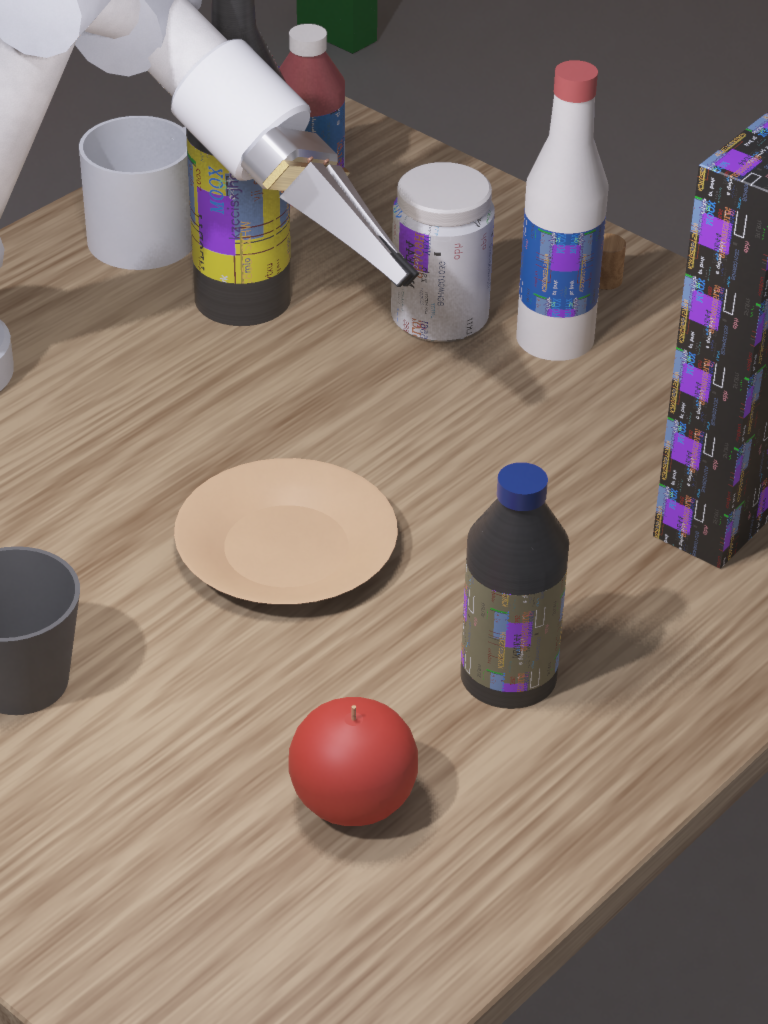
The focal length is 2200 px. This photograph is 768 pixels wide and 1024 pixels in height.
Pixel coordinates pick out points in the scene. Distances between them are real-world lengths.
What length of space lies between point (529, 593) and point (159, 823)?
0.261 metres

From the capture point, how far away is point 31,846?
1298 mm

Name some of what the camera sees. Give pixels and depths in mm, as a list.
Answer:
- cylinder [612,261]: 1728 mm
- bottle [514,593]: 1327 mm

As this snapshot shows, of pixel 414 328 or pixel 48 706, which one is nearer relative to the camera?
pixel 48 706

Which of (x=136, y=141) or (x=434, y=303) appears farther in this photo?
(x=136, y=141)

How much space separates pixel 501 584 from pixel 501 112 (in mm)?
2579

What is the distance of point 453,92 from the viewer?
3843 millimetres

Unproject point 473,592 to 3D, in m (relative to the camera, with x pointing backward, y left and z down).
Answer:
(-1.346, -0.055, 0.049)

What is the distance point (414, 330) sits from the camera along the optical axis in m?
1.682

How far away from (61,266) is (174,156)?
0.421 ft

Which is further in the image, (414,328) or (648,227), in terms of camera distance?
(648,227)

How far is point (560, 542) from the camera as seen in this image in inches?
52.27

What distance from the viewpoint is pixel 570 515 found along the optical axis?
5.036 ft

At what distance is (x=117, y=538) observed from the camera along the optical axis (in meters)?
1.510

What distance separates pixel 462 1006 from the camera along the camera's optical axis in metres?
1.215

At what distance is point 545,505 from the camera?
1321mm

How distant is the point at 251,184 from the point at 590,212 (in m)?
0.250

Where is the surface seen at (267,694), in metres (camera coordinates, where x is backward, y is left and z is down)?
(-1.397, 0.074, 0.116)
